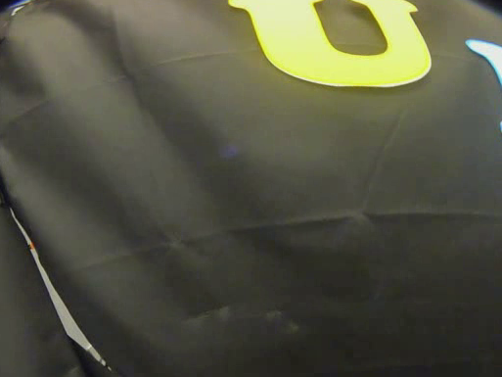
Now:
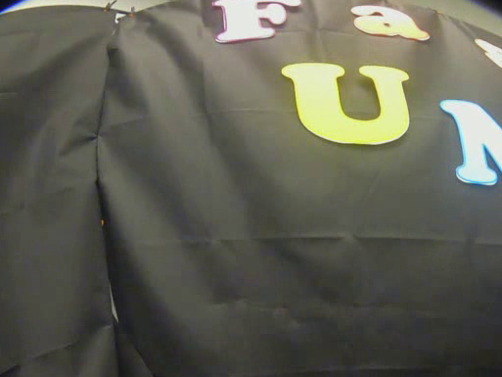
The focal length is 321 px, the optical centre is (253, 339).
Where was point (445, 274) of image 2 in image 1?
[485, 262]
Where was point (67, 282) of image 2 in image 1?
[13, 332]
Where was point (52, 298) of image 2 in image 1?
[4, 354]
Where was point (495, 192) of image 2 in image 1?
out of view
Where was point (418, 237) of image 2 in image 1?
[453, 214]
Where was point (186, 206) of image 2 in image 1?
[125, 203]
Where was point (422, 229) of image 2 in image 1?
[458, 204]
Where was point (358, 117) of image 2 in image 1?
[356, 52]
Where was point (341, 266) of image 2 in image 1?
[349, 257]
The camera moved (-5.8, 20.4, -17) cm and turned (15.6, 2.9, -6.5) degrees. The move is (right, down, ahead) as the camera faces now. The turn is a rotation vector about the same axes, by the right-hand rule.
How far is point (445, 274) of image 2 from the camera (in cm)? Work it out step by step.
Same point in image 1: (485, 262)
Lens distortion: too large to triangulate
Depth ≈ 68.8 cm
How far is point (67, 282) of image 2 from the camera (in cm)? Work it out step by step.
Same point in image 1: (13, 332)
Lens distortion: too large to triangulate
Depth ≈ 61.8 cm
